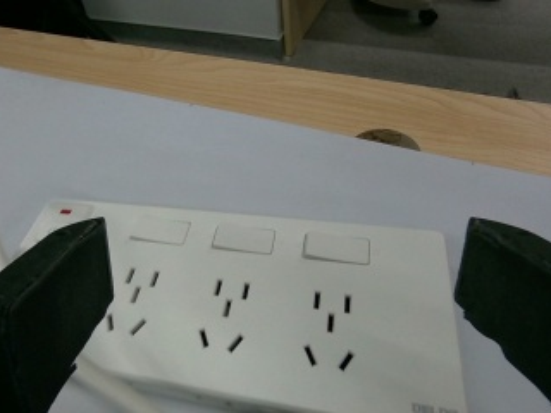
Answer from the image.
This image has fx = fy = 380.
**Question:** Check if the spot at (169,284) is closer to camera than the spot at (47,26).
**Answer:** Yes

**Question:** Guess how far the strip located at (391,310) is from the lens.
**Answer:** 15.6 centimeters

**Question:** quick q: the spot at (128,190) under 15 centimeters from the cam?
**Answer:** No

**Question:** Which sits further from the lens, the spot at (116,381) or the spot at (69,281)?
**Answer:** The spot at (116,381)

**Question:** Give me the depth of the spot at (498,95).
**Answer:** 122.1 centimeters

**Question:** Could you estimate how far the spot at (534,78) is from the camera?
**Answer:** 125.5 centimeters

**Question:** For the log: distance between the strip located at (391,310) and the spot at (169,284)?
**Answer:** 9.6 centimeters

